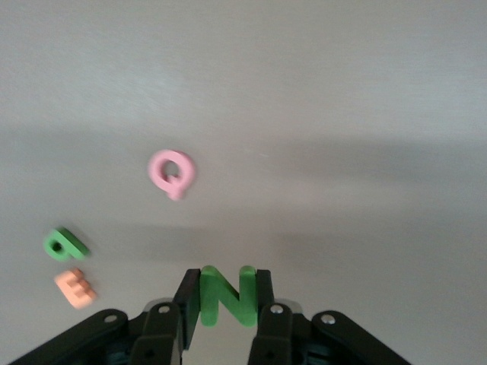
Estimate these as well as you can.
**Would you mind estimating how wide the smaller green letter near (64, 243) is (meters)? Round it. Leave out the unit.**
0.03

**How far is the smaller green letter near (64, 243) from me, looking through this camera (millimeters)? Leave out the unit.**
251

